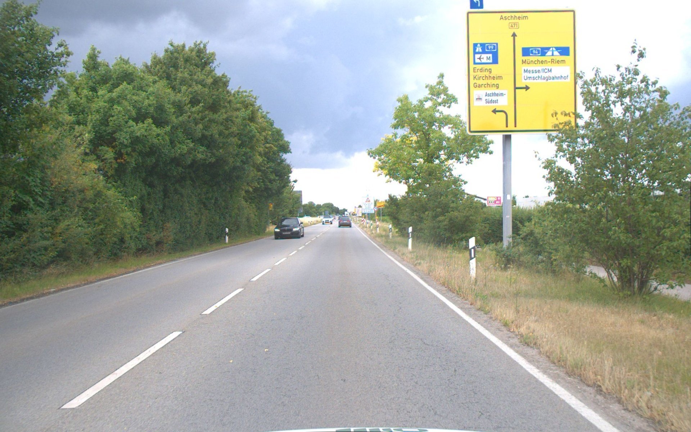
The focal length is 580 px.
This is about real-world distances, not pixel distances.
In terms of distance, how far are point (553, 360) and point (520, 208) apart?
25.7m

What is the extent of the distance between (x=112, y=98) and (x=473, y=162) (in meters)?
16.7

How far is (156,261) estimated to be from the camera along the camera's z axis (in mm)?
21059

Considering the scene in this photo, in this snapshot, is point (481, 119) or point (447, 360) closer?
point (447, 360)

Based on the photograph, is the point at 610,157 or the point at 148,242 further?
the point at 148,242

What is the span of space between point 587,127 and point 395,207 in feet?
96.4

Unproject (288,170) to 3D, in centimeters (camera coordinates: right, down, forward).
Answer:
(-564, -360, 5267)

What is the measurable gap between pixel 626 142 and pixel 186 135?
1918 cm

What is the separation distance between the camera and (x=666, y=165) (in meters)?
8.72

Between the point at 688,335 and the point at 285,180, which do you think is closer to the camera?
the point at 688,335

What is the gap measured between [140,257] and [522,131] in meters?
14.9

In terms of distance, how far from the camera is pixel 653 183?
902 cm

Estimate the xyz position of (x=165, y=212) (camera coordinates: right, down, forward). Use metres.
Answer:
(-8.19, 0.01, 25.64)

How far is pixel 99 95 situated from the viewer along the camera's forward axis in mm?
19644

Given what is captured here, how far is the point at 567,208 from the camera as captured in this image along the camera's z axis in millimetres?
10046

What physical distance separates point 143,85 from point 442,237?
43.6 feet

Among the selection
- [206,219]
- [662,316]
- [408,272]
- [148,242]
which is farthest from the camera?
[206,219]

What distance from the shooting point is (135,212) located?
2175 cm

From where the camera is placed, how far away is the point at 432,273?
48.6 ft

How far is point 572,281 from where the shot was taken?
40.8 ft

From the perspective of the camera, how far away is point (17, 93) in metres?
12.4

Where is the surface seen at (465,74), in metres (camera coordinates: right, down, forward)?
(3.44, -3.96, 17.50)

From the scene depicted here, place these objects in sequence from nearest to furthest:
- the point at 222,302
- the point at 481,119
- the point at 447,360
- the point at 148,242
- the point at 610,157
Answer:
1. the point at 447,360
2. the point at 610,157
3. the point at 222,302
4. the point at 481,119
5. the point at 148,242
